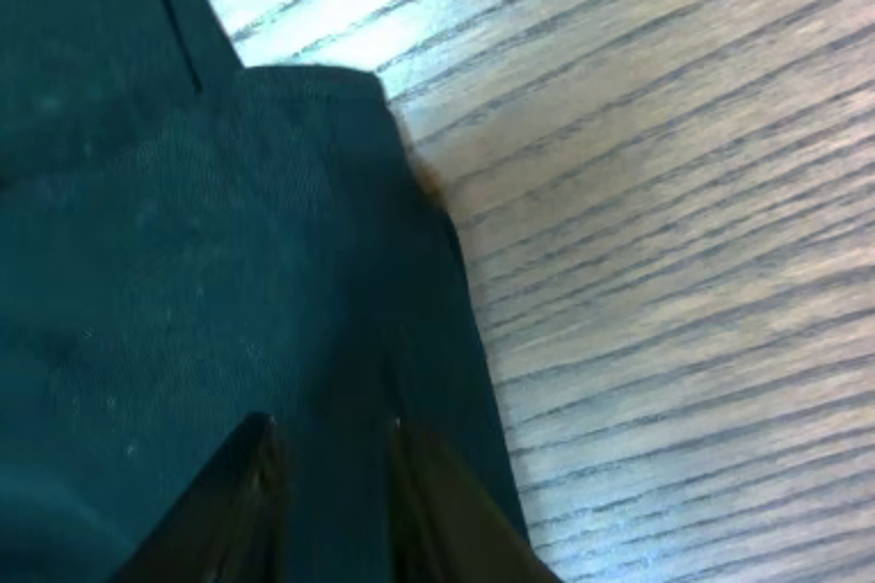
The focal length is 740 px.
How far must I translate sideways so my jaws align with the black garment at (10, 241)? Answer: 80 mm left
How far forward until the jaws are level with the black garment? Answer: ~87 mm
